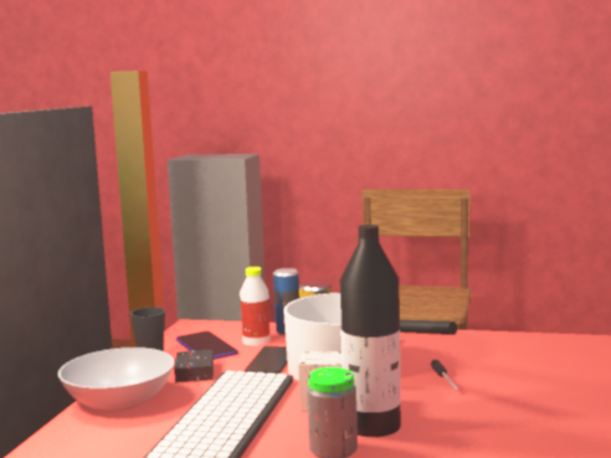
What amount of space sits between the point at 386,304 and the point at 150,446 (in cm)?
40.7

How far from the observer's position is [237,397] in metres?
1.313

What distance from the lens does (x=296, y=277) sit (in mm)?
1662

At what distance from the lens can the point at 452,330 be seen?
125.6 centimetres

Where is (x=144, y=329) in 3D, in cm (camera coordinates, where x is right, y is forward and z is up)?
(-29.7, 148.1, -18.6)

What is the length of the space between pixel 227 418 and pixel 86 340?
64.5 cm

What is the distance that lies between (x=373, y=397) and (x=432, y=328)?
0.168 m

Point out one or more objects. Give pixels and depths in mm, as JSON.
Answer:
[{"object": "can", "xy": [285, 294], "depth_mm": 1658}, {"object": "phone", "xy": [268, 360], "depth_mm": 1509}, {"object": "bowl", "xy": [117, 374], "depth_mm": 1422}]

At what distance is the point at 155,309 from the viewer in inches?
60.37

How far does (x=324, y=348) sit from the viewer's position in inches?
54.21

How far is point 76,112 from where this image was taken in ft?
5.625

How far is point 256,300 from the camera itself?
1.607 meters

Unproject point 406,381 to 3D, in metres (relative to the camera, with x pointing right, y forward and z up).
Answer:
(0.177, 1.404, -0.268)

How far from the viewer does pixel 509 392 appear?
134.0 cm

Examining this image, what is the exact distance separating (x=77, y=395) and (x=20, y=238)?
38.1cm
